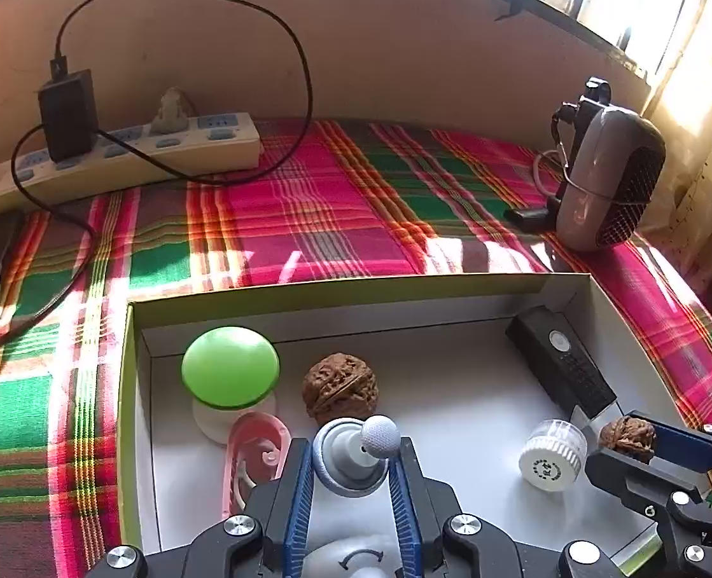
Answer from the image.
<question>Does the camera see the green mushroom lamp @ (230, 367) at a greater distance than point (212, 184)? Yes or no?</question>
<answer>No</answer>
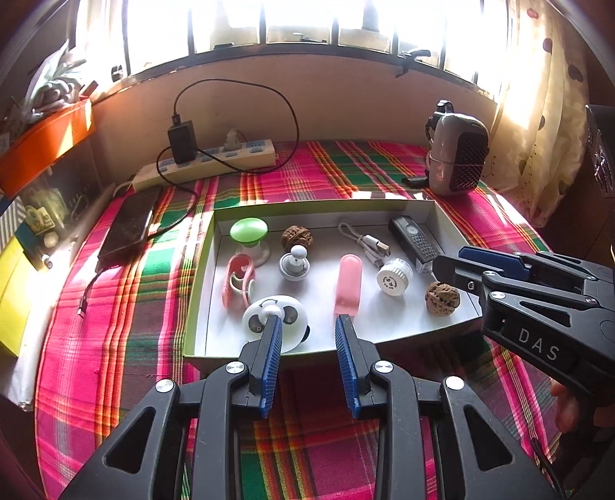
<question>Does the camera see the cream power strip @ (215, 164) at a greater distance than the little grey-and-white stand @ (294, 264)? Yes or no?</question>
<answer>Yes</answer>
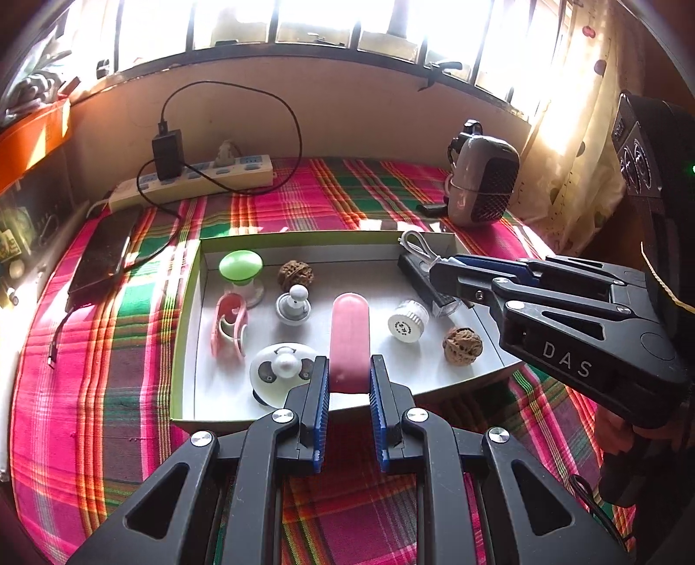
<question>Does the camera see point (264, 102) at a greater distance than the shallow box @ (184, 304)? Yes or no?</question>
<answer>Yes</answer>
